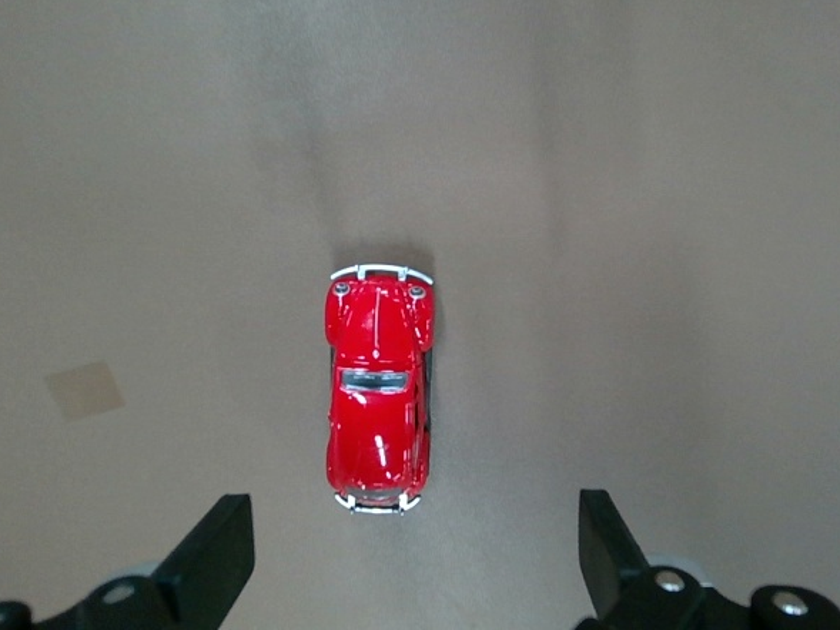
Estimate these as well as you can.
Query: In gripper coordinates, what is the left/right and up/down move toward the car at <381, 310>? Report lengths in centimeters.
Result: left: 2, then up: 5
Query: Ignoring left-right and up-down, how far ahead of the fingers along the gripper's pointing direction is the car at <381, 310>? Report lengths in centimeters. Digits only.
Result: 6
